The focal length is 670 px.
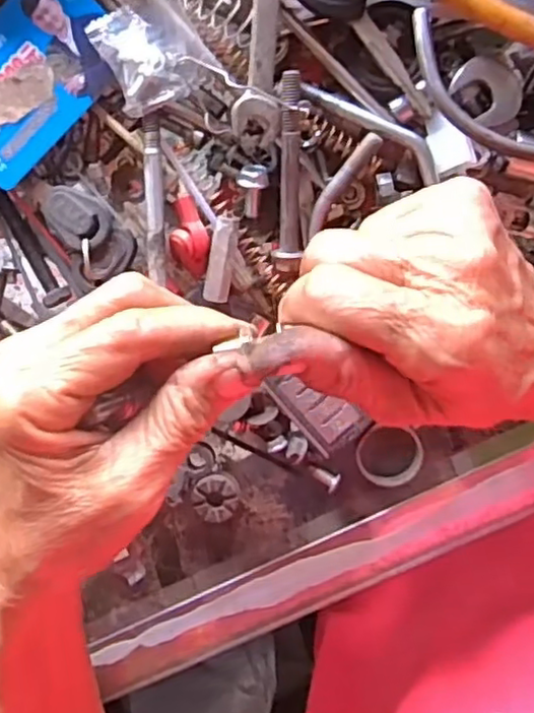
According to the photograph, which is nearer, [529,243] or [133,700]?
[529,243]

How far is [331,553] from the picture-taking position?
13.22 inches

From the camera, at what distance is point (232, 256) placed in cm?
29.1

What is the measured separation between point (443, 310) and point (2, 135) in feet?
0.678

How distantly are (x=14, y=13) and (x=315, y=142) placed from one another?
140 millimetres

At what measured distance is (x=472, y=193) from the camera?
225mm

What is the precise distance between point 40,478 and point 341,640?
0.340 metres

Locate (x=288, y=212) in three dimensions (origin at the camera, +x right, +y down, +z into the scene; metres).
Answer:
(0.009, -0.062, 0.286)

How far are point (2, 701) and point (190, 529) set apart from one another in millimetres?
103

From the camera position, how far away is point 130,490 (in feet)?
0.701

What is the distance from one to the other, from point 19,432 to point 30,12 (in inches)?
7.30

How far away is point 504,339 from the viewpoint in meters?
0.211

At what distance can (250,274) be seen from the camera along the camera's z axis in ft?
0.979

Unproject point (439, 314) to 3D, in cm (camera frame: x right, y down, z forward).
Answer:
(5.0, -1.3, 19.6)

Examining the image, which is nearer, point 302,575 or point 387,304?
point 387,304

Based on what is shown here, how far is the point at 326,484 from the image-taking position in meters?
0.317

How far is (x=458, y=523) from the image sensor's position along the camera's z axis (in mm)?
329

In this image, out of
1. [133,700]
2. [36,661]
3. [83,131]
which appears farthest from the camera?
[133,700]

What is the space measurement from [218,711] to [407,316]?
3.296 ft

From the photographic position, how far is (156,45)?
0.279 m

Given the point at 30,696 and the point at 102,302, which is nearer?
the point at 102,302

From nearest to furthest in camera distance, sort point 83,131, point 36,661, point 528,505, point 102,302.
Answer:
point 102,302 < point 36,661 < point 83,131 < point 528,505

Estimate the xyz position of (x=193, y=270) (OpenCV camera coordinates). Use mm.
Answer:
(-33, -39, 298)
